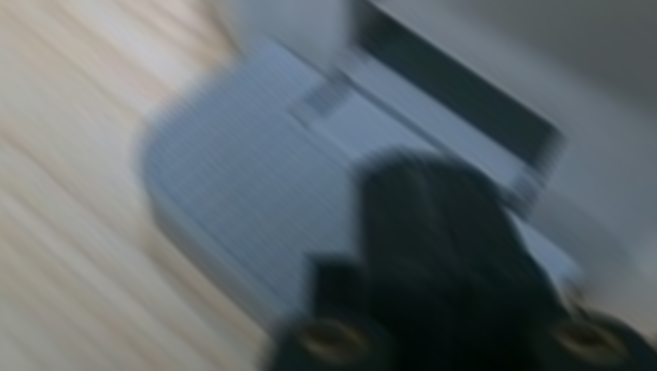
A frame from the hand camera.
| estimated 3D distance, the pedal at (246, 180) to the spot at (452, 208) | 43 mm |
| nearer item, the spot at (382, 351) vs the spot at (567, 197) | The spot at (382, 351) |
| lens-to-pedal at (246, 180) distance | 121 mm |
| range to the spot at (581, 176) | 106 mm |
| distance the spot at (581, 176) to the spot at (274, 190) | 47 mm |
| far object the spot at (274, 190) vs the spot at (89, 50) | The spot at (89, 50) |
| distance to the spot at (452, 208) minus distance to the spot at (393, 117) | -43 mm |
